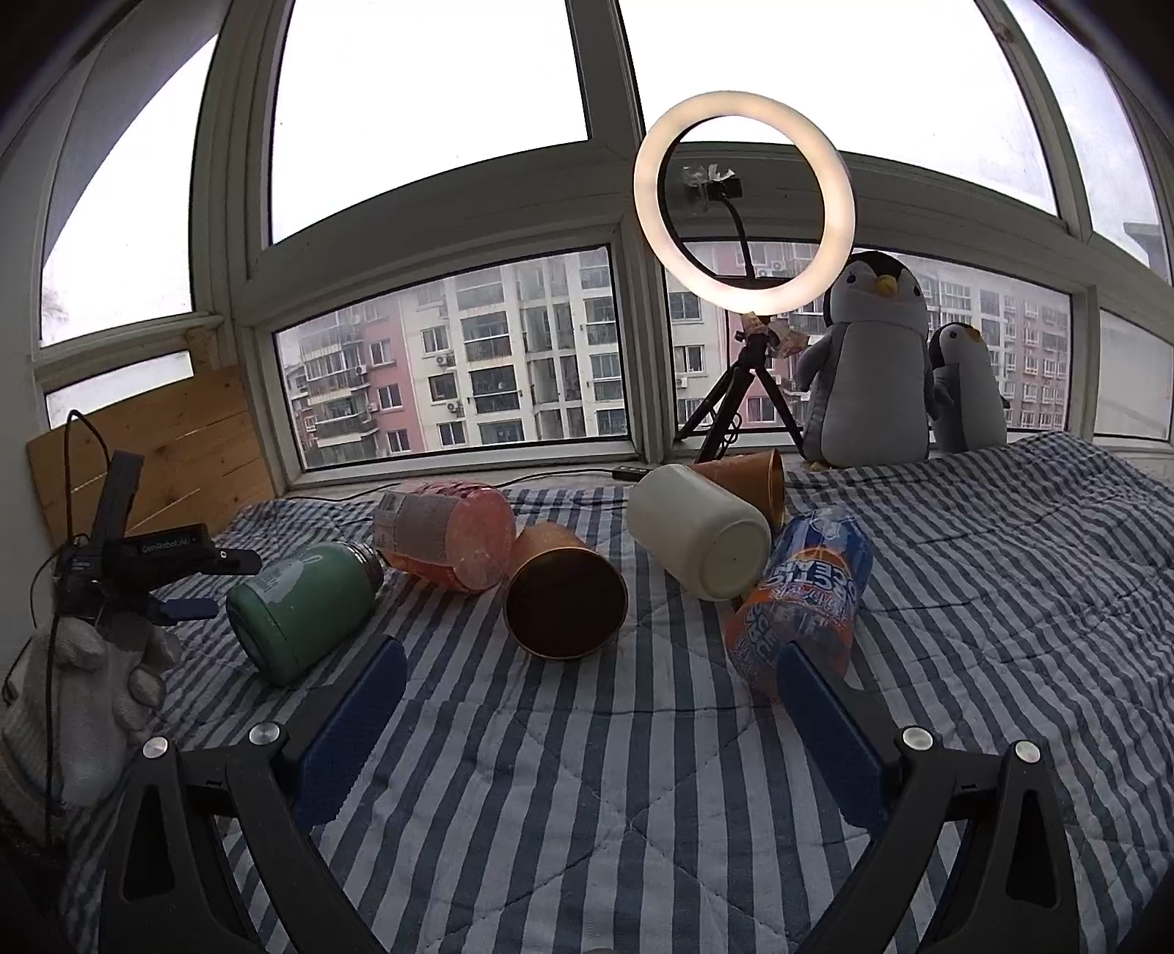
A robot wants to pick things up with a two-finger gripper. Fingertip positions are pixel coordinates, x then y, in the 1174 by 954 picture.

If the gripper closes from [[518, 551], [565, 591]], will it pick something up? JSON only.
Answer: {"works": false, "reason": "finger_hits_object"}

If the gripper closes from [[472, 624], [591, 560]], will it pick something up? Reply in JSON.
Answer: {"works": true}

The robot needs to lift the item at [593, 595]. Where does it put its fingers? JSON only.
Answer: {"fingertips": [[489, 608], [634, 578]]}

